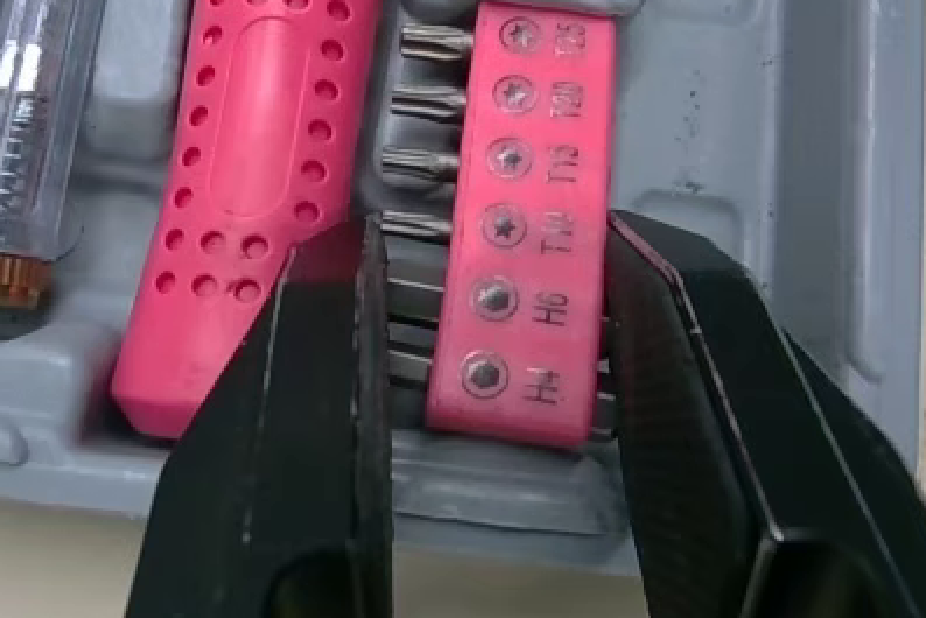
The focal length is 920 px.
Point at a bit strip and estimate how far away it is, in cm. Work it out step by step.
Location: (532, 169)
Edge pixels: (506, 439), (562, 9)
Apparent span = √((562 - 506)² + (439 - 9)²) = 434 px
Actual span ≈ 4.8 cm
Depth = focal length × actual span / apparent span = 920 × 4.8 / 434 = 10.2 cm
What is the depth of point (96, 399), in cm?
9.5
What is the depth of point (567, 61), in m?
0.104
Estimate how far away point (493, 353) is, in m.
0.095
